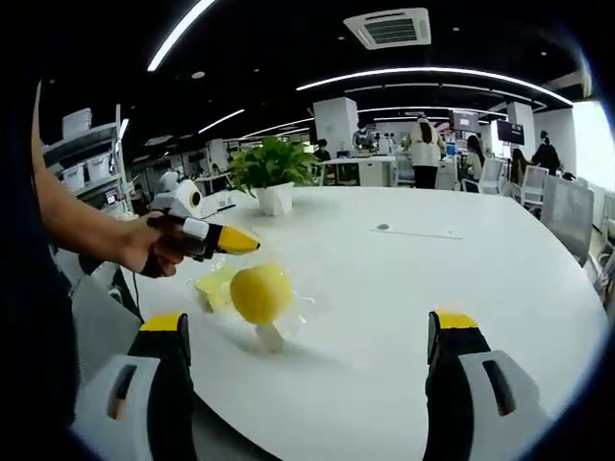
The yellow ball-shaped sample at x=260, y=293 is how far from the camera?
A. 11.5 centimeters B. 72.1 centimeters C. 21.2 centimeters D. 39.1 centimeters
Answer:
C. 21.2 centimeters
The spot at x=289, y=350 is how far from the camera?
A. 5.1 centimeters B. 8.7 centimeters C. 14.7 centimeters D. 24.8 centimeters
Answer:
D. 24.8 centimeters
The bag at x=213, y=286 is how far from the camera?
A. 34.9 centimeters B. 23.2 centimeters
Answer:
A. 34.9 centimeters
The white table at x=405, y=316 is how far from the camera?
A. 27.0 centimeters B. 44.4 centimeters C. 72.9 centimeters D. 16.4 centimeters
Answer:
A. 27.0 centimeters
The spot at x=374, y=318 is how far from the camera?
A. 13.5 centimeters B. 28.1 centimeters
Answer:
B. 28.1 centimeters
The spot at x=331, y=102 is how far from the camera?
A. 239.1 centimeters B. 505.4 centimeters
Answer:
B. 505.4 centimeters
